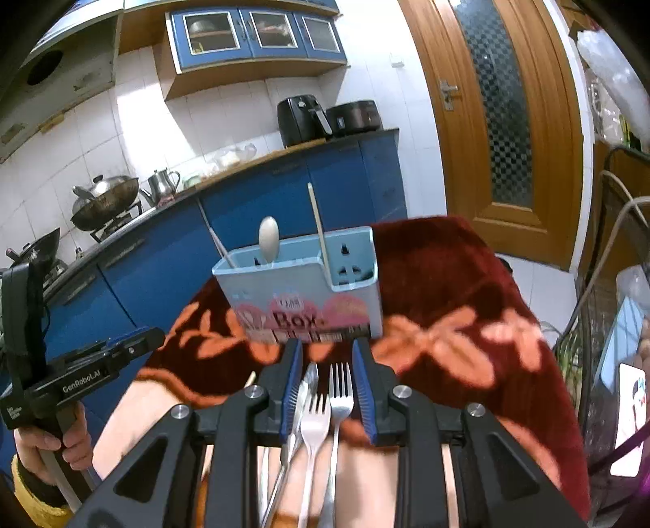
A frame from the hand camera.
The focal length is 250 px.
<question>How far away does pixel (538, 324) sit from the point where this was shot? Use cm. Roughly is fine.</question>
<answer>approx. 21cm</answer>
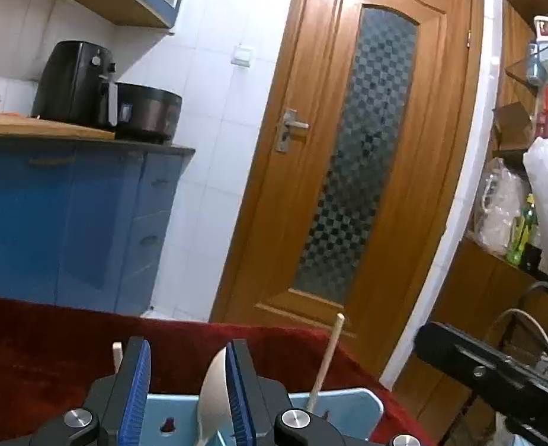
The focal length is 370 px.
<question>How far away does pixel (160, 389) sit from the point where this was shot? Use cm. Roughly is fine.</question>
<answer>approx. 33cm</answer>
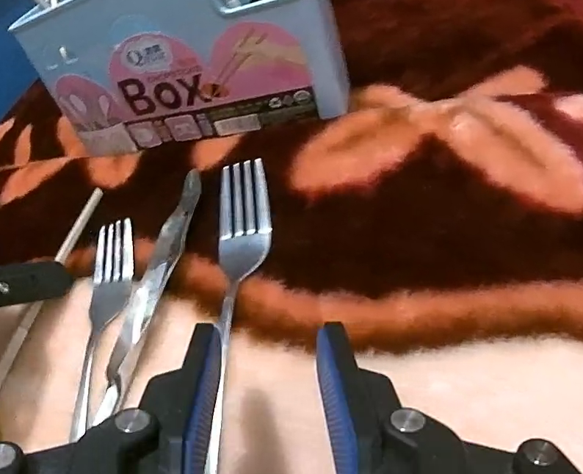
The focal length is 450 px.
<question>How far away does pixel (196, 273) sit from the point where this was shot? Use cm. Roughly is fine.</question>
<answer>approx. 19cm</answer>
